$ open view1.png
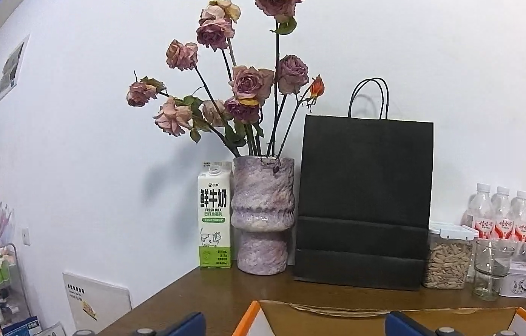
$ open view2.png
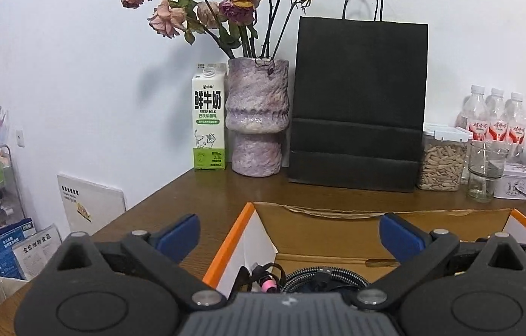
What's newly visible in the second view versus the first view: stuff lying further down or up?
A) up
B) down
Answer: B) down
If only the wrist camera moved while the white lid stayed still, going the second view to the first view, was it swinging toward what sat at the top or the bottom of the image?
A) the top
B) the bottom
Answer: A) the top
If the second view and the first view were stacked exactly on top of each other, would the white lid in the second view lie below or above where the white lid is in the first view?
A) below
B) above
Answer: B) above
